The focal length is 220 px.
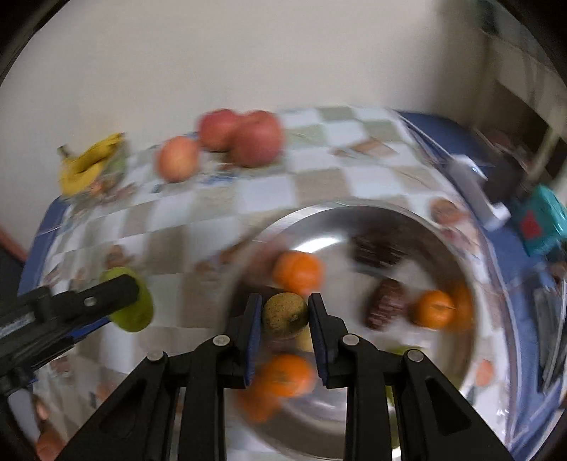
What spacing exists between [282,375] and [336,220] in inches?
5.64

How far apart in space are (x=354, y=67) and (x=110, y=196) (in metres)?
0.526

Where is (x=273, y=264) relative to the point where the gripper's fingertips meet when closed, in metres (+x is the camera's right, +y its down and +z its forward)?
(-0.009, -0.018, 0.070)

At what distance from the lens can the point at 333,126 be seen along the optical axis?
1.036ft

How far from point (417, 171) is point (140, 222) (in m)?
0.395

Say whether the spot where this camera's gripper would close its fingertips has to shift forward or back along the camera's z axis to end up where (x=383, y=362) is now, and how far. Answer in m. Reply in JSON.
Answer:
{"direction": "back", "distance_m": 0.062}

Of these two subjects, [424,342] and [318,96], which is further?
[318,96]

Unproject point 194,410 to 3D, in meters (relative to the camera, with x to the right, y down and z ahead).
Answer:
(-0.025, 0.046, 0.044)

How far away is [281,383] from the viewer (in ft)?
0.432

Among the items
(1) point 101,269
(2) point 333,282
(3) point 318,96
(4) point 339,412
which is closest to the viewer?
(4) point 339,412

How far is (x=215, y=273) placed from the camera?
0.702 ft

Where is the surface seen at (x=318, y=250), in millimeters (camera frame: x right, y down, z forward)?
(35, 7, 208)

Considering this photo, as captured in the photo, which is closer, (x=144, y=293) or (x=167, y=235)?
(x=144, y=293)

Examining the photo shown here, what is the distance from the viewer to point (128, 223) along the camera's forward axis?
0.268 m

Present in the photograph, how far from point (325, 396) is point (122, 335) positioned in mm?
228

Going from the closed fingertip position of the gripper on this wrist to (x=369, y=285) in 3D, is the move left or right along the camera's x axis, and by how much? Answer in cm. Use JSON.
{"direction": "right", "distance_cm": 8.0}

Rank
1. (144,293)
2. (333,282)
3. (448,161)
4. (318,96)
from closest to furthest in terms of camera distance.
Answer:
(144,293) < (333,282) < (448,161) < (318,96)

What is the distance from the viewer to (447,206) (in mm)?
205

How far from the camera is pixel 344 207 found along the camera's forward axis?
0.195 m

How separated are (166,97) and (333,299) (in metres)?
0.442

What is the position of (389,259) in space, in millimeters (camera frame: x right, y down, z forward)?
(94, 13, 174)

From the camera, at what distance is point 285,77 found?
304 millimetres

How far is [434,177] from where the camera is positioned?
0.762ft

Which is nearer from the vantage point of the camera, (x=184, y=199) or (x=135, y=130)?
(x=184, y=199)

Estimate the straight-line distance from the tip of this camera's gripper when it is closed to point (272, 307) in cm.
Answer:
2.1

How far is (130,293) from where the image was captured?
9.7 centimetres

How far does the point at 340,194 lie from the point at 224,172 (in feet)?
0.541
